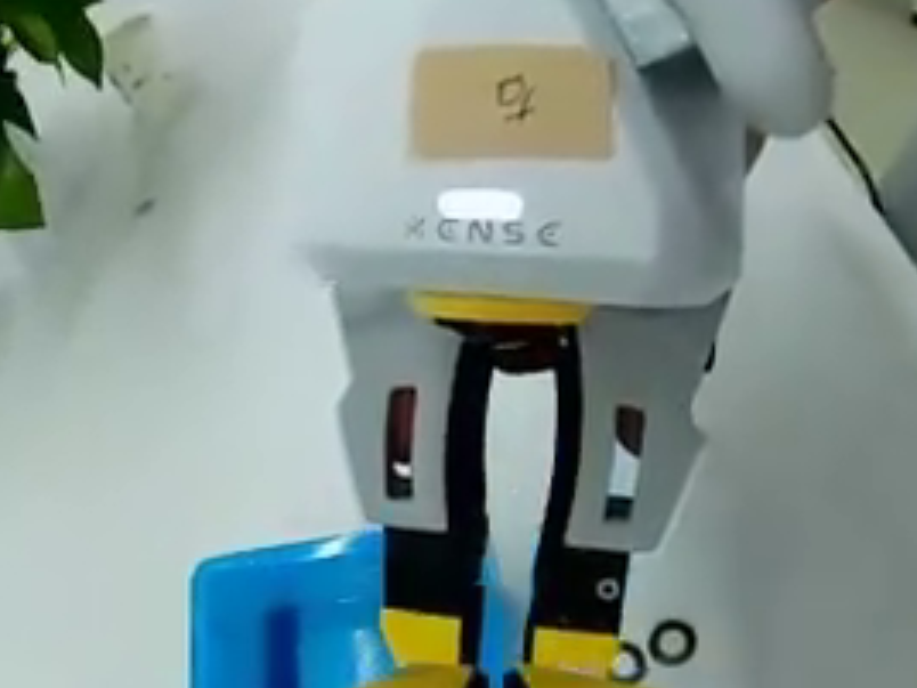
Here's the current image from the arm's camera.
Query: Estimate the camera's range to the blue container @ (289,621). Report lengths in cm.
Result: ~29.7 centimeters
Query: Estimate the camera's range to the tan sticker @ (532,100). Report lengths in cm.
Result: ~8.6 centimeters
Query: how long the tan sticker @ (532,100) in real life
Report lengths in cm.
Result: ~2.5 centimeters
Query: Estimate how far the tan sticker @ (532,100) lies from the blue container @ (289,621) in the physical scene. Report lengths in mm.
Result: ~278 millimeters
